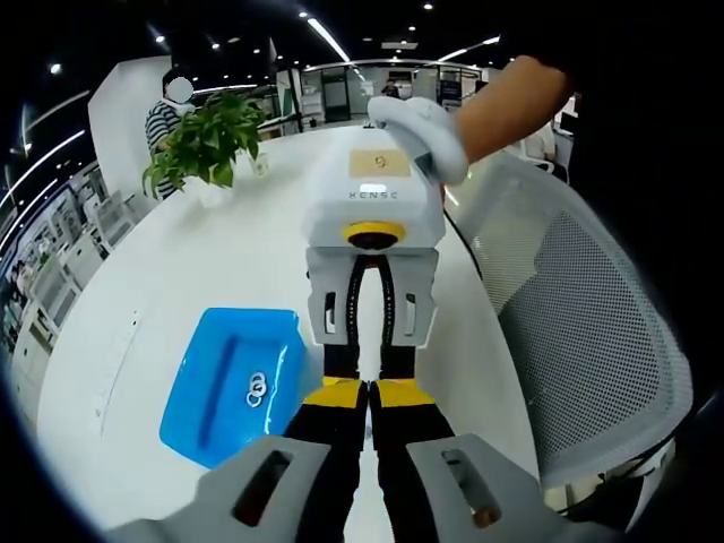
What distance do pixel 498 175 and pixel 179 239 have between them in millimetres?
737

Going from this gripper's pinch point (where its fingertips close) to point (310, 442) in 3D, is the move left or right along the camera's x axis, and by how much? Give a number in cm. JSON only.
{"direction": "left", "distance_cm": 2.0}

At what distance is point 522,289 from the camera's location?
29.2 centimetres

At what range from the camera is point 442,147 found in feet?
0.30

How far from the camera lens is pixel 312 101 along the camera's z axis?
194.46 inches

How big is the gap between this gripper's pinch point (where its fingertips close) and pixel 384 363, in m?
0.03

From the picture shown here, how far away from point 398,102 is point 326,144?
114.4 cm

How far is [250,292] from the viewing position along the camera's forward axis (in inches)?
12.77

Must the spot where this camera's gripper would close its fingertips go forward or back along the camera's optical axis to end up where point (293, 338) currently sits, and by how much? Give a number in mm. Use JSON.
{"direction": "forward", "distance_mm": 95}

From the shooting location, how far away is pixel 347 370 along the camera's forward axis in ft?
0.48

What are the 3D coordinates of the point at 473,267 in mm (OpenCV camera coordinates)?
(156, -8, 330)

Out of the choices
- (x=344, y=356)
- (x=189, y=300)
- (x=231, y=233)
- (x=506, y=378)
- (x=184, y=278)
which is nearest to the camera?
(x=344, y=356)

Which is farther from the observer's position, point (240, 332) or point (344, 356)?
point (240, 332)

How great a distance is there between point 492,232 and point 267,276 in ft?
1.21

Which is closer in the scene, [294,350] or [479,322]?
[294,350]

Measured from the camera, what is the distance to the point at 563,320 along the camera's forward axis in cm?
19.5

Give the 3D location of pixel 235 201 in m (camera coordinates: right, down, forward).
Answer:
(-0.384, -0.207, 0.602)

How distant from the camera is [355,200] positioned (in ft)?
0.29

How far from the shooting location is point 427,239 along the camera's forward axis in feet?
0.38

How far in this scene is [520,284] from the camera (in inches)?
11.70

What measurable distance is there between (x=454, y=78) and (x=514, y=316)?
20.441 ft

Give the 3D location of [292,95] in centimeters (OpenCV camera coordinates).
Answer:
(-59.3, -140.3, 144.3)

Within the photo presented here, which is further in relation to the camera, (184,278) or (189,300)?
(184,278)

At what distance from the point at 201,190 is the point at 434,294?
0.69 meters

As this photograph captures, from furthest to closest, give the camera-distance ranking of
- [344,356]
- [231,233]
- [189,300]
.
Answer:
1. [231,233]
2. [189,300]
3. [344,356]

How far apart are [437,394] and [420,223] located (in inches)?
7.04

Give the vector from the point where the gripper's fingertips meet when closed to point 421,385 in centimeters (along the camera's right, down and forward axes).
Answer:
(4.9, 5.1, 9.7)
